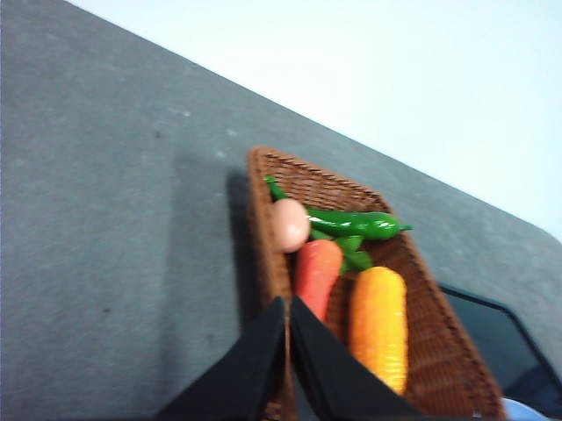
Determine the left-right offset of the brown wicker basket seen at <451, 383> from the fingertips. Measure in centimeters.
Right by 13.6 cm.
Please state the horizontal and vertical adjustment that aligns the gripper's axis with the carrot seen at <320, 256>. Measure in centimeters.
Right by 2.9 cm, then down by 9.2 cm.
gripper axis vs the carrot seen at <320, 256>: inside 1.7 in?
No.
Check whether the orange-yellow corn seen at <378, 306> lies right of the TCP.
Yes.
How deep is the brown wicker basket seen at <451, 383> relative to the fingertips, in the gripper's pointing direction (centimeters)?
~15.7 cm.
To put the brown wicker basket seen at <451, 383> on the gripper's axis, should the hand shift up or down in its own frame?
Down.
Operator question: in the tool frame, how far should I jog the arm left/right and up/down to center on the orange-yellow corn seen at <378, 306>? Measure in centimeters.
Right by 7.5 cm, then down by 12.3 cm.
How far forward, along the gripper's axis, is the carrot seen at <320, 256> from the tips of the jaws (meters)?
~0.215 m.
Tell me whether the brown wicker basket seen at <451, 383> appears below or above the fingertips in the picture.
Below.
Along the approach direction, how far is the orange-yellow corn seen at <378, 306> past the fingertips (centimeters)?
~18.4 cm.
